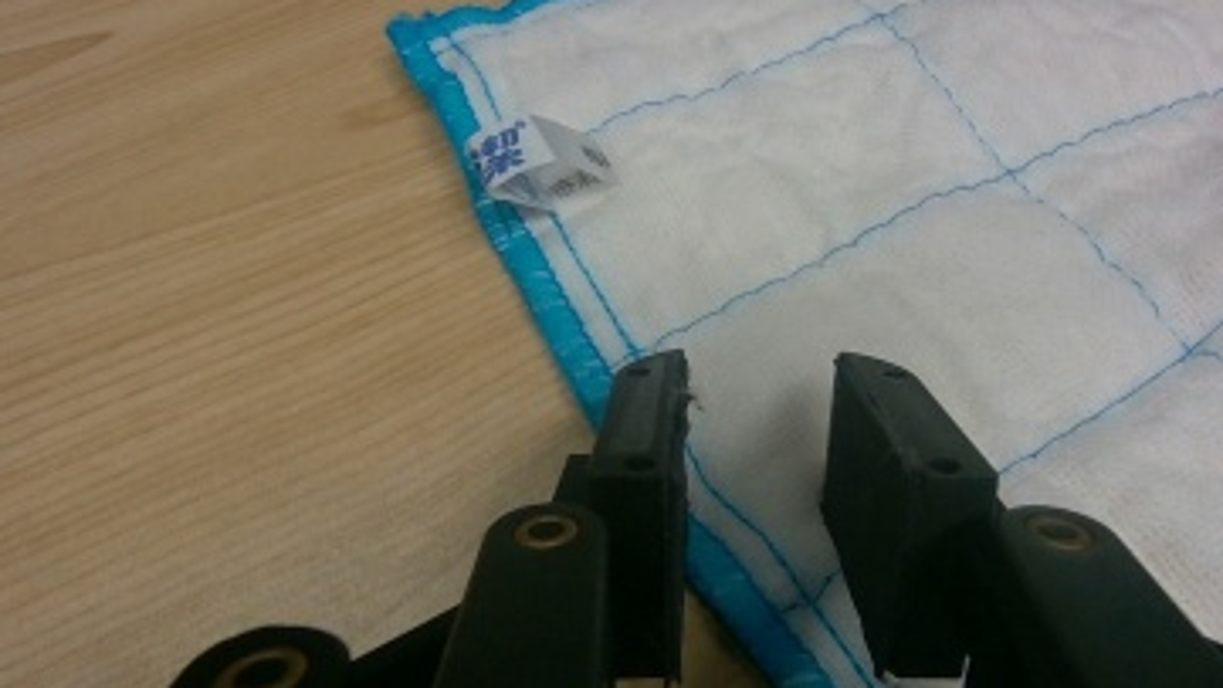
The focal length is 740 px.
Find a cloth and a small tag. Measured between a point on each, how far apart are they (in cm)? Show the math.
Cloth: pixel (1048, 194), depth ≈ 13.9 cm
Small tag: pixel (540, 160), depth ≈ 13.2 cm
Difference in the image plane ≈ 9.5 cm
Depth difference = 13.9 − 13.2 = 0.7 cm
Straight-line distance = √(difference in the image plane² + depth difference²) = √(9.5² + 0.7²) = 9.5 cm
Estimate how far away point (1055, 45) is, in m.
0.159
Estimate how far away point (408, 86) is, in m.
0.152
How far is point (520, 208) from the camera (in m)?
0.135
